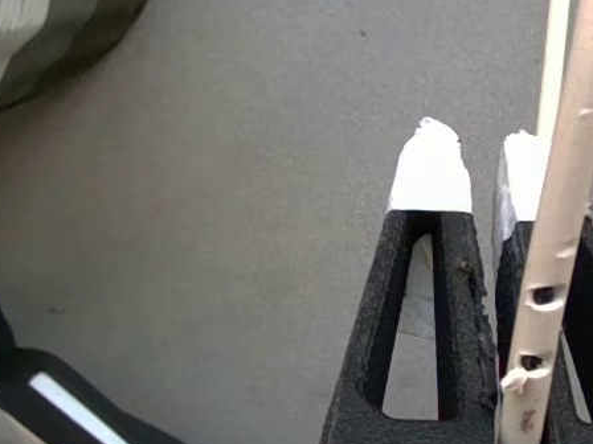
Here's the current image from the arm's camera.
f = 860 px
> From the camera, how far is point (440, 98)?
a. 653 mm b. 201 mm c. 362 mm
a
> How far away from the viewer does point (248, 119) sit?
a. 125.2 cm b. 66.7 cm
b
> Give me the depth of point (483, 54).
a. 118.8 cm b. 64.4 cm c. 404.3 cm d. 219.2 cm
b
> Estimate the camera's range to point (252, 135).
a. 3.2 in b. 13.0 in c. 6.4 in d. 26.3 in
d
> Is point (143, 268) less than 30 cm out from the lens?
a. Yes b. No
b
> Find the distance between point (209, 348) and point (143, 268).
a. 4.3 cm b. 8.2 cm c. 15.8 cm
b
